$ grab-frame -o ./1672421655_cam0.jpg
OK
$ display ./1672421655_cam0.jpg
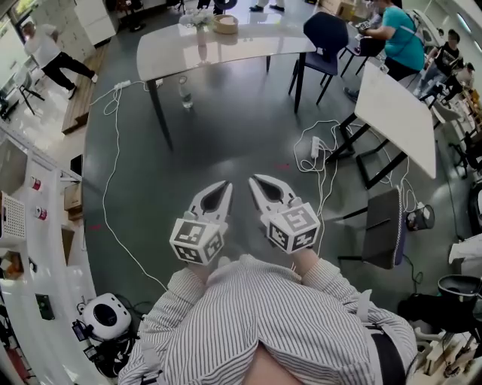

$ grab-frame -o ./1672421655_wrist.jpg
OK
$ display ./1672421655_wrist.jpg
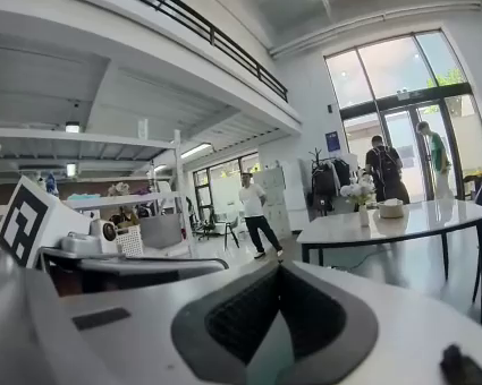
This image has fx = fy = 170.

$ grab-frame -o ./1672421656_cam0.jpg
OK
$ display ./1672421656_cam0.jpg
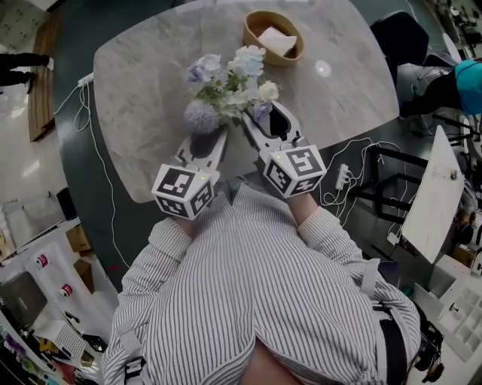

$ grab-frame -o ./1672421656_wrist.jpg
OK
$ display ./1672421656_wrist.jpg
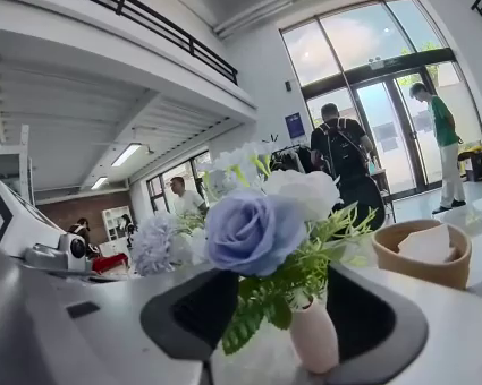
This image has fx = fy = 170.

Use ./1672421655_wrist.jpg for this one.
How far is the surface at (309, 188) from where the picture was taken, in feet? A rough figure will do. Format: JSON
{"answer_ft": 13}
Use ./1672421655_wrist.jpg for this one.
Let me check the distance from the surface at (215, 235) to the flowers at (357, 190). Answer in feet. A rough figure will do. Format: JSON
{"answer_ft": 19}
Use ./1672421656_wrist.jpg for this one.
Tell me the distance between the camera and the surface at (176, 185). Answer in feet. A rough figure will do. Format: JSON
{"answer_ft": 8}
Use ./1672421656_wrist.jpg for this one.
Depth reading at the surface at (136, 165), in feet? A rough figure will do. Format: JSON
{"answer_ft": 17}
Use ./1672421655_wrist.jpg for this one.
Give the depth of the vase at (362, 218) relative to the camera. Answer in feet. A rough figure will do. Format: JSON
{"answer_ft": 3}
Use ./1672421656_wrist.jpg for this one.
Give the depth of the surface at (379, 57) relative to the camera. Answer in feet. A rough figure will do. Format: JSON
{"answer_ft": 7}
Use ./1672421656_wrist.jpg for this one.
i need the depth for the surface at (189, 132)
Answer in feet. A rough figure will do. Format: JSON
{"answer_ft": 13}
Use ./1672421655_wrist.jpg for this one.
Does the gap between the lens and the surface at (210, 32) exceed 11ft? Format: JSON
{"answer": false}
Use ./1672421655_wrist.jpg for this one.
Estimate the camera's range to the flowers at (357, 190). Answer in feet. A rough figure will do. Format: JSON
{"answer_ft": 3}
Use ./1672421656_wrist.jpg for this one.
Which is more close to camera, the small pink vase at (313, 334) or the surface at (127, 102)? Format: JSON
{"answer": "small pink vase at (313, 334)"}
